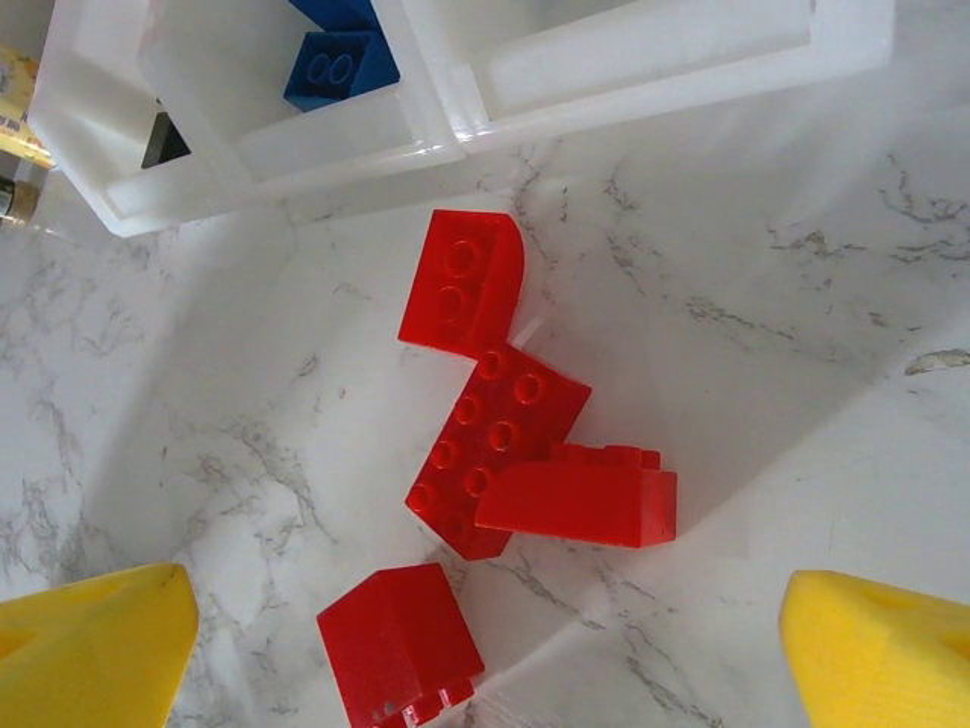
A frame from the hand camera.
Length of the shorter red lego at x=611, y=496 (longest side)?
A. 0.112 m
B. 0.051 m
B
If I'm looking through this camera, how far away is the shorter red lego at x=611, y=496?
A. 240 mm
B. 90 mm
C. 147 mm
C
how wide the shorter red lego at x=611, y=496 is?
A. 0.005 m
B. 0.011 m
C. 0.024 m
C
